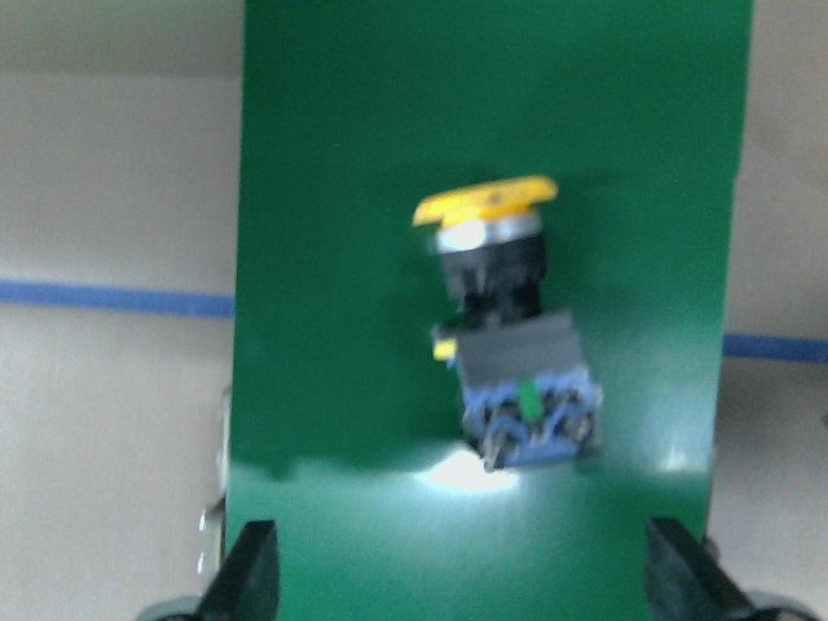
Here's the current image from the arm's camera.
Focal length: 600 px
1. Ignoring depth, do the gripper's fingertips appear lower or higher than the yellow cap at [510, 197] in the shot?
lower
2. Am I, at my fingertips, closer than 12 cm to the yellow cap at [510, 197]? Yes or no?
yes
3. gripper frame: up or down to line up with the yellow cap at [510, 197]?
up
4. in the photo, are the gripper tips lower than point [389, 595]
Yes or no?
no
